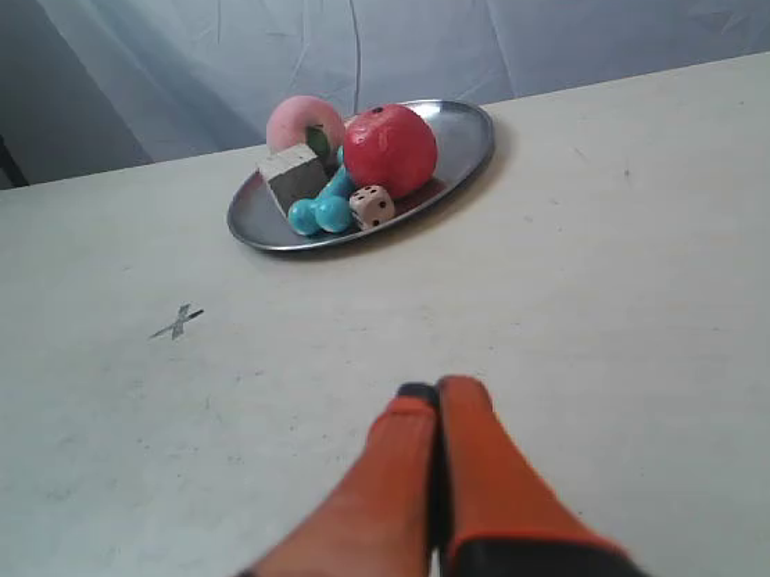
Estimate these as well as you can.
Operator: Find the depth of the die @ (371,203). In mm, please. Say it as you would aloud.
Robot: five hundred thirty-nine millimetres
Operator: Is the die @ (371,203) located at the right of the gripper, in this picture?
Robot: nope
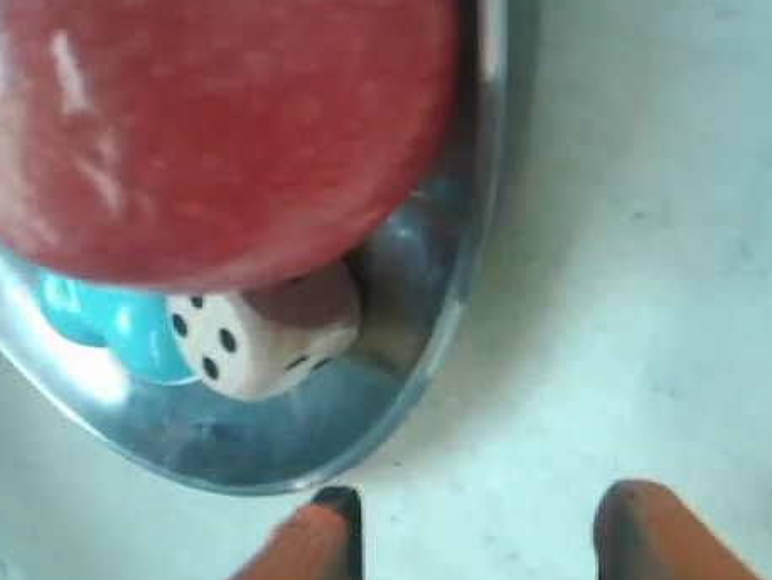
Operator: Find the depth of the red ball @ (198,123). In mm, please. Say it as you would aloud.
Robot: ninety-nine millimetres
Operator: Is the red ball @ (198,123) located at the right of the gripper, in this picture?
Robot: nope
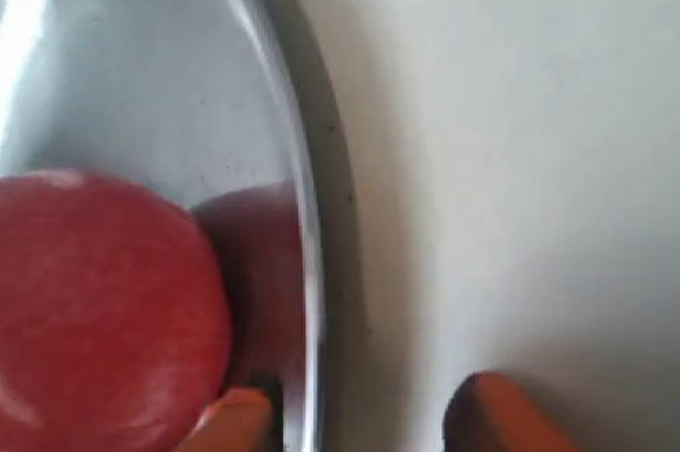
Operator: Find the depth of the red ball @ (83,322). In mm, please. Say it as you would aloud.
Robot: one hundred thirty-six millimetres
Operator: Is the red ball @ (83,322) located at the right of the gripper, in this picture?
Robot: nope
